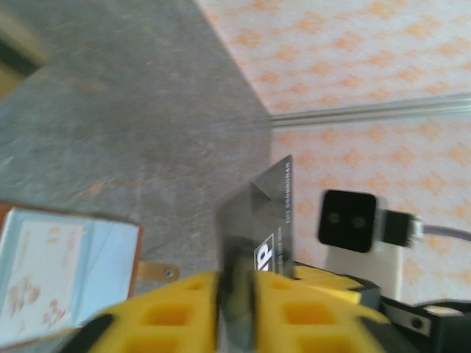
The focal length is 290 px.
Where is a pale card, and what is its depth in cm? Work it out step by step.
Pixel: (44, 273)
Edges: (31, 336), (50, 221)
Size in the image = sqrt((50 - 31)^2 + (336 - 221)^2) = 117 px
True size: about 8.7 cm
Distance = focal length * true size / size in the image = 290 * 8.7 / 117 = 21.6 cm
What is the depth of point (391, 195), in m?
0.728
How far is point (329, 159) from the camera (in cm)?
82.1
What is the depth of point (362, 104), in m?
0.788
